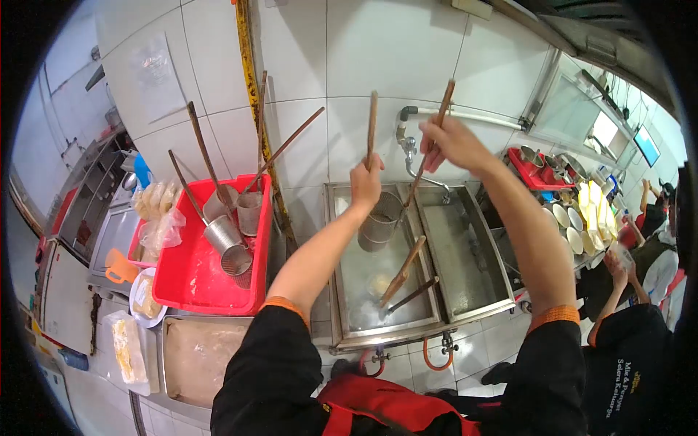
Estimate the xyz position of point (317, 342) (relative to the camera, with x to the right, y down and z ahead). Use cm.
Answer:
(-20.9, 77.7, 122.7)

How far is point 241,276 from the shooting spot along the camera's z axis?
54.0 cm

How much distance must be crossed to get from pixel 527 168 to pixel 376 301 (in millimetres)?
900

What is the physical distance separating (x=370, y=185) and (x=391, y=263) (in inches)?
14.91

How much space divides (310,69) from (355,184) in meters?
0.375

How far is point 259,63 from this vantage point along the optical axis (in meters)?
0.462

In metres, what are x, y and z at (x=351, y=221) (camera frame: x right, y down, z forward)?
(0.001, 0.008, 0.443)

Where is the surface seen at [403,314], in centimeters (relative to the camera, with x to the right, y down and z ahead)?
(16.2, 30.2, 63.9)

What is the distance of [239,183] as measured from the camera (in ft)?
2.217

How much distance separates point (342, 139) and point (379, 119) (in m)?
0.144

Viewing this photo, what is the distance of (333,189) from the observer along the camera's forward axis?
866mm

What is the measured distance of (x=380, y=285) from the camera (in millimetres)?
702

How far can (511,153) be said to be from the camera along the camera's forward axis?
0.809 meters

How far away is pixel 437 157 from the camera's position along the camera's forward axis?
355 mm

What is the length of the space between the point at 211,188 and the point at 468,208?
108.4cm

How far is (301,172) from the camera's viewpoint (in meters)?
0.838

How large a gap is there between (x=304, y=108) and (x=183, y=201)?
513 mm

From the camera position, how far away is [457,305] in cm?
68.9
